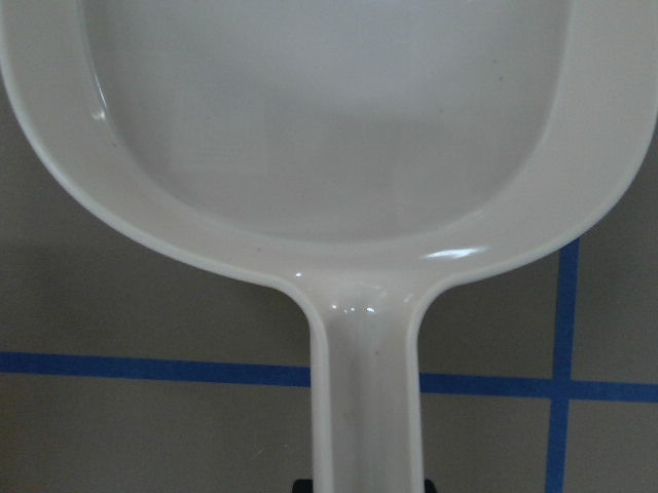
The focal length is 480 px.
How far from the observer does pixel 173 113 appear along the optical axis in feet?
0.63

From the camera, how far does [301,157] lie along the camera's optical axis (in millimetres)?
197

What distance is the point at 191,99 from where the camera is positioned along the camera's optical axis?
195mm

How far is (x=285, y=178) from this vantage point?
0.20m

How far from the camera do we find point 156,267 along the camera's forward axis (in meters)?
0.23

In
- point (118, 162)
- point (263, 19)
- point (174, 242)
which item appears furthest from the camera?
point (263, 19)

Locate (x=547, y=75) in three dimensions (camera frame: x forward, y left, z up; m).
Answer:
(0.202, -0.092, 0.074)

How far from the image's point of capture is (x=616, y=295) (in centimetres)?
24.8

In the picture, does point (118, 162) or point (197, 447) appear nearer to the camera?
point (118, 162)

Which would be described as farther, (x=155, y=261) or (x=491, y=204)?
(x=155, y=261)

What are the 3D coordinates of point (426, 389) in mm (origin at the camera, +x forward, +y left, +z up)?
(240, -48, -71)

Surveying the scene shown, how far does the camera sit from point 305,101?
0.20 metres

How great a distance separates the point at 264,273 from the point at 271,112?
0.288ft

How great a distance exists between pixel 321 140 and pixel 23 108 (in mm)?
105

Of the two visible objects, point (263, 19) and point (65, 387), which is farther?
point (65, 387)

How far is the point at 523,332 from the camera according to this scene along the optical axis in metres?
0.24

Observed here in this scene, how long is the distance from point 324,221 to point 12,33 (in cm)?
12.1

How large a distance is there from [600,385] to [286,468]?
0.17 meters

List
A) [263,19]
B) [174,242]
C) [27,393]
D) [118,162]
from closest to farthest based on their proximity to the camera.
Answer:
[174,242], [118,162], [263,19], [27,393]

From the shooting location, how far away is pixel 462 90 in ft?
0.67

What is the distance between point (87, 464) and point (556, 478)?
23.4 centimetres

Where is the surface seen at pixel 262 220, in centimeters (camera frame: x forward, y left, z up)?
(18.9, 2.6, 1.1)

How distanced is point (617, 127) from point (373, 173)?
91 mm
